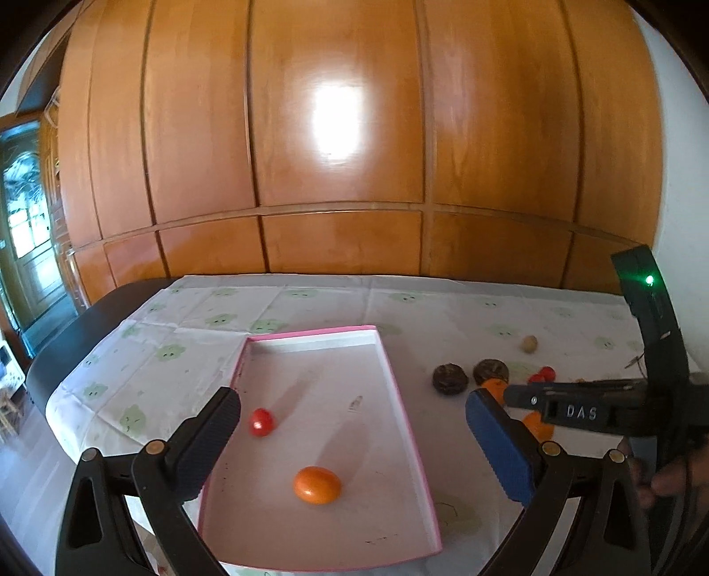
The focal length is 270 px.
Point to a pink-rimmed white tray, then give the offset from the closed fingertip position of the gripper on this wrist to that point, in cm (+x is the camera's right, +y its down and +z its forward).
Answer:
[354, 436], offset (0.2, 9.6, 12.7)

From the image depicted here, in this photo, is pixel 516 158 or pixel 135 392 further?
pixel 516 158

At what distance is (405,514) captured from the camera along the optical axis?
180 millimetres

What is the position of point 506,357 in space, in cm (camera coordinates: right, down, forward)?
(23.0, 7.3, 35.6)

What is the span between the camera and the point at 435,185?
506 millimetres

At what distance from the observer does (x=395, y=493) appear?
0.199 m

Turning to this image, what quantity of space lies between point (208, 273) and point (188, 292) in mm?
127

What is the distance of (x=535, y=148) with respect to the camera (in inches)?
16.19

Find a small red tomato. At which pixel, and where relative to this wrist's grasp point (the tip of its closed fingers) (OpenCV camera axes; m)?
(262,422), offset (-0.093, 0.083, 0.122)

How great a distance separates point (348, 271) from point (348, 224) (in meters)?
0.111

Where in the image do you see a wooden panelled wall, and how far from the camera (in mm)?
(337, 133), 477 mm

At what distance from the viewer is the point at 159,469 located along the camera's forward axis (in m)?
0.052

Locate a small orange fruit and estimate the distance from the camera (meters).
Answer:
(317, 485), 0.183 meters

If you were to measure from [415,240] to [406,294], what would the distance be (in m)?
0.137

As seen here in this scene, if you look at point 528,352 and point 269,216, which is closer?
point 528,352

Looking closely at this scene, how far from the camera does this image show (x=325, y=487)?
183mm

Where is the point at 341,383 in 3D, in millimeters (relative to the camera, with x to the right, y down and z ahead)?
(-13, 91, 325)

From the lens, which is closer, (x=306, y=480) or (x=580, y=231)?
(x=306, y=480)

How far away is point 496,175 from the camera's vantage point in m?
0.465

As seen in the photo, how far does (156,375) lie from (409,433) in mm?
377

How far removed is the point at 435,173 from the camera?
49.2 cm
